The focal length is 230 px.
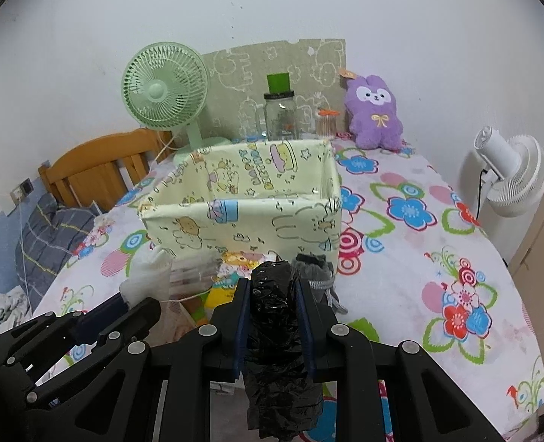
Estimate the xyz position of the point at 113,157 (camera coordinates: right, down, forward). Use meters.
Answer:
(-0.610, -0.249, 0.722)

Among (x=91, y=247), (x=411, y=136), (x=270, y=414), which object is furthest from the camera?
(x=411, y=136)

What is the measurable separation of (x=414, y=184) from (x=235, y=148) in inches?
12.32

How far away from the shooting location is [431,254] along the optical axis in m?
0.234

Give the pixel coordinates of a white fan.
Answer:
(508,171)

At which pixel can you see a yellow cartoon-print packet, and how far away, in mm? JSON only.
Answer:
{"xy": [233, 270], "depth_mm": 191}

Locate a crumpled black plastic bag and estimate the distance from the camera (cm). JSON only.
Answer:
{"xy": [274, 307], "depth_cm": 11.1}

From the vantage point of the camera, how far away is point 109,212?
43.0 centimetres

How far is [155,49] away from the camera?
1.128ft

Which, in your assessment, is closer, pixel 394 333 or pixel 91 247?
pixel 394 333

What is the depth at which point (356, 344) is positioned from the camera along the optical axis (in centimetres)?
6.8

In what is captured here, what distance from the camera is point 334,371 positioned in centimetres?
6.3

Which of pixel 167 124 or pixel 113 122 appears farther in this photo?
pixel 113 122

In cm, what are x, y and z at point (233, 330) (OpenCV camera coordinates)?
(-1.4, 4.0, 7.8)

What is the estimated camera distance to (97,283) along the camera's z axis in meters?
0.264

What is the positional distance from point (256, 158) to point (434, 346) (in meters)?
0.308

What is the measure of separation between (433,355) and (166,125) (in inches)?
24.07

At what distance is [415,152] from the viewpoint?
47.9 centimetres

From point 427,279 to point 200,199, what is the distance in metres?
0.312

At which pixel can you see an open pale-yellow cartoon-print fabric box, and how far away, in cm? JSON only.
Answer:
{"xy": [243, 224], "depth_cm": 19.6}

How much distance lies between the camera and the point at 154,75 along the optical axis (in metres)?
0.372

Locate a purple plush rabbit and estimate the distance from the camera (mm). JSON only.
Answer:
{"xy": [377, 115], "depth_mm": 468}
